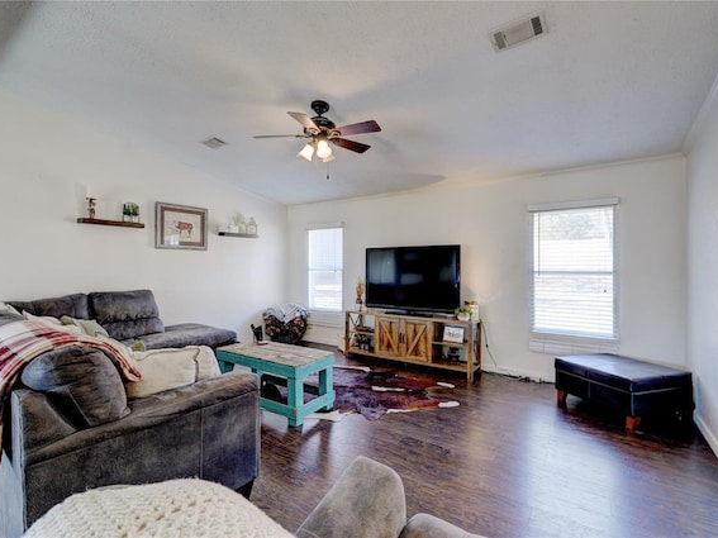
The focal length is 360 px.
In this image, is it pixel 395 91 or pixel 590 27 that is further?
pixel 395 91

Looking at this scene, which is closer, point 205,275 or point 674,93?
point 674,93

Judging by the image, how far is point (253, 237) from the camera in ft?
18.9

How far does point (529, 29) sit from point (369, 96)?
1210 mm

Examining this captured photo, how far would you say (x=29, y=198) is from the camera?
3.59 m

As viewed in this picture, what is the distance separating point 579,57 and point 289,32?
1869 millimetres

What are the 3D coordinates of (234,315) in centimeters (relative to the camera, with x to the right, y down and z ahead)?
(-195, 73, 554)

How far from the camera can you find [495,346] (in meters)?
4.46

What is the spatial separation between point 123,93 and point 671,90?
4499mm

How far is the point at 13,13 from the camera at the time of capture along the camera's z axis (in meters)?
2.47

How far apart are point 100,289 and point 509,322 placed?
4875 millimetres

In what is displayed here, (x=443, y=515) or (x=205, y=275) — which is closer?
(x=443, y=515)

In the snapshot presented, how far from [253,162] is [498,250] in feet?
10.7

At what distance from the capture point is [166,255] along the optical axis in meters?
4.73

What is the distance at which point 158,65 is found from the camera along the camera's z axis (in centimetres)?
282

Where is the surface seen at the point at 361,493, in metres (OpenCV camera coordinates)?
(0.01, 0.63, 1.00)

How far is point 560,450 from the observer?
2.64 metres

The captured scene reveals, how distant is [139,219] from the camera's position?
443cm

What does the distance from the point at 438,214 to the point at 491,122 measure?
71.1 inches

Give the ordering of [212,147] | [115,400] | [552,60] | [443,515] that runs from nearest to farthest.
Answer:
[115,400]
[443,515]
[552,60]
[212,147]

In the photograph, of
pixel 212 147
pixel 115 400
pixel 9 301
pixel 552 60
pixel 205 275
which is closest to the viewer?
pixel 115 400

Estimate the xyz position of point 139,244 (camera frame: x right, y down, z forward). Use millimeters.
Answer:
(-2797, -307, 4467)

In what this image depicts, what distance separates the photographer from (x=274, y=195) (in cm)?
578
